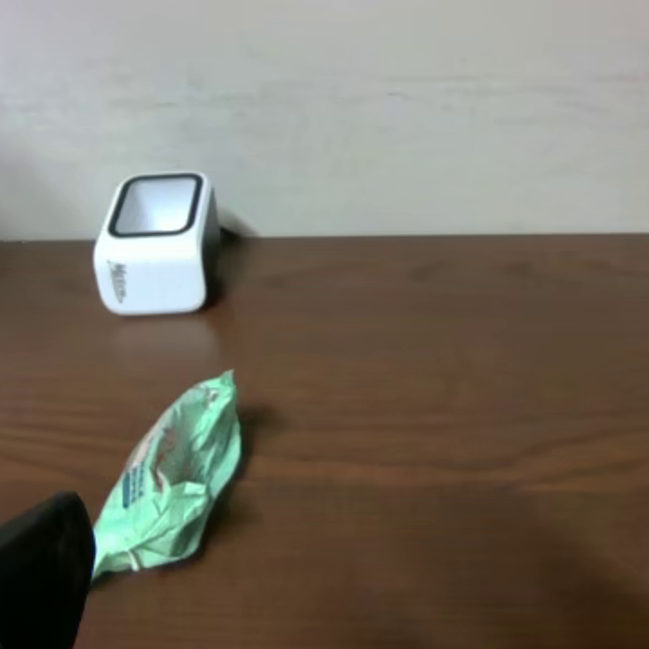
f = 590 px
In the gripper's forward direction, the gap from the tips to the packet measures 0.163 meters.
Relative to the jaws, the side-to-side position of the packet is 0.095 meters left.
